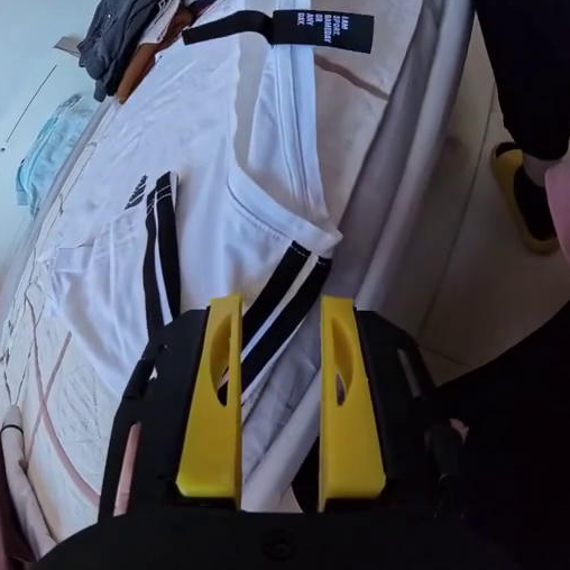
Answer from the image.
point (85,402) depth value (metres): 0.193
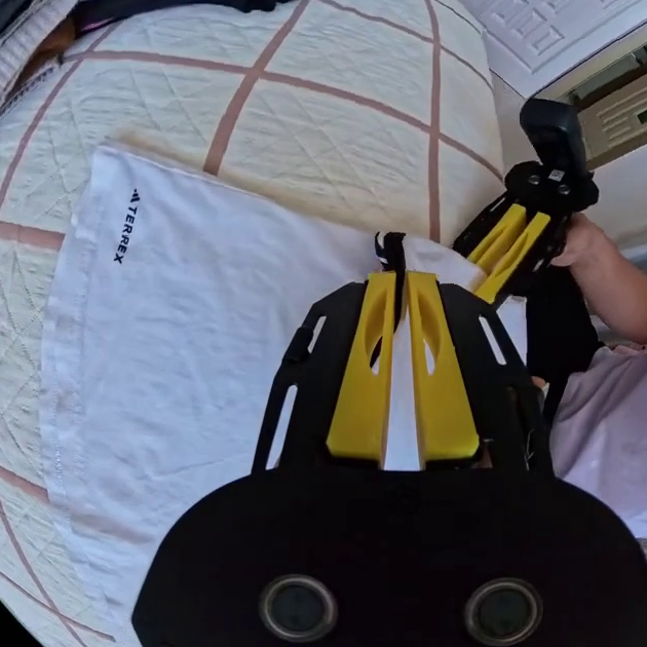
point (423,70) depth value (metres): 0.235
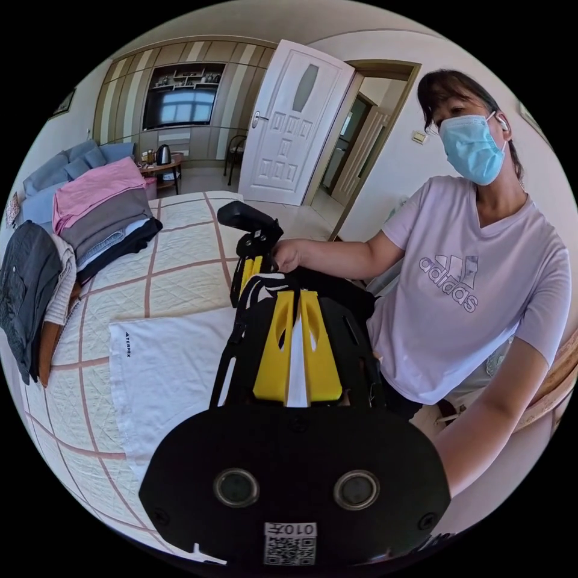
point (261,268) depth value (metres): 0.248
